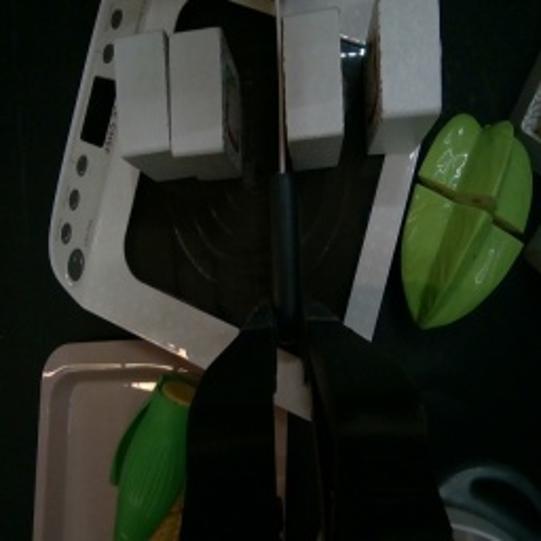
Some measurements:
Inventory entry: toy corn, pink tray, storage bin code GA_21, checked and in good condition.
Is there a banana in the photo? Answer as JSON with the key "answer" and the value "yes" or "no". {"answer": "no"}
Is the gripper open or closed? Closed on a black handle
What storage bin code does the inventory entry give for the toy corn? GA_21
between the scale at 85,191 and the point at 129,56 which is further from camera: The more distant is the scale at 85,191.
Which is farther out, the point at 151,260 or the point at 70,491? I'd go with the point at 70,491.
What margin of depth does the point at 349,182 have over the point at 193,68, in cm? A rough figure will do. Around 3 cm deeper.
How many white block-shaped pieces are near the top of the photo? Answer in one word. Four
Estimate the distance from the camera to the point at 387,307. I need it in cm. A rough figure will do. Estimated at 17 cm.
